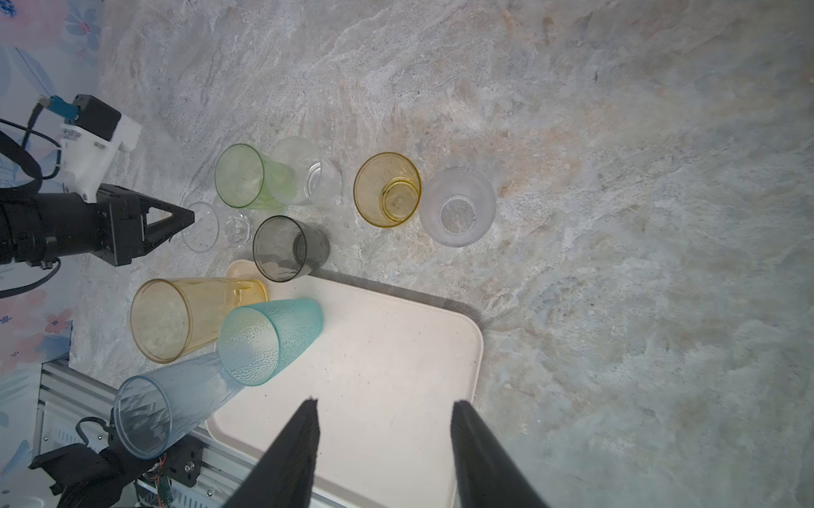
The fingertips would draw level with the tall amber tumbler at (179, 309) after a forward move of 18 centimeters.
The gripper's remaining advance to be level with the tray at (391, 362) is 22 centimeters.
Counting only the direction the gripper points, the pale blue tumbler at (267, 334) is ahead of the jaw tips by 17 centimeters.
In the left-right direction, the pale blue tumbler at (267, 334) is displaced from the claw by 13 centimeters left.
